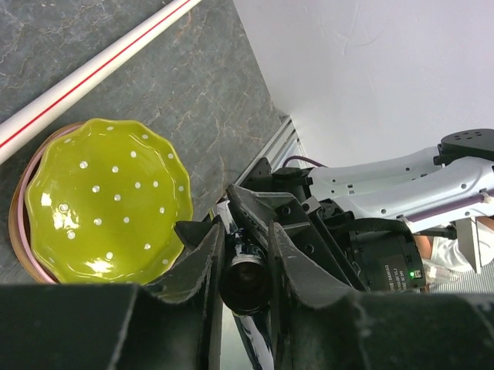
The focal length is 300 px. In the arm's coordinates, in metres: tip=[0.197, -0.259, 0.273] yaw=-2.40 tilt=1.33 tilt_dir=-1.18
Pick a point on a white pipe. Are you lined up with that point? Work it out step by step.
White pipe: at (26, 123)
Where the gripper would land if it went straight down: (242, 224)
Gap right in the image ≈ -0.035 m
Gap up in the image ≈ 0.111 m
Image right, in the arm's axes = (cos(yaw), sin(yaw)) = (cos(-2.40), sin(-2.40)) = (-0.737, -0.675)
Image up, in the arm's axes = (-sin(yaw), cos(yaw)) = (0.675, -0.737)
Move = gap right × image right + gap up × image up = -0.035 × (-0.737, -0.675) + 0.111 × (0.675, -0.737) = (0.101, -0.058) m
Goal = tip + move = (0.197, -0.259) + (0.101, -0.058) = (0.298, -0.317) m
Length of the move = √(0.101² + (-0.058)²) = 0.116 m
Lined up (within 0.02 m)? 0.116 ≥ 0.02, so no
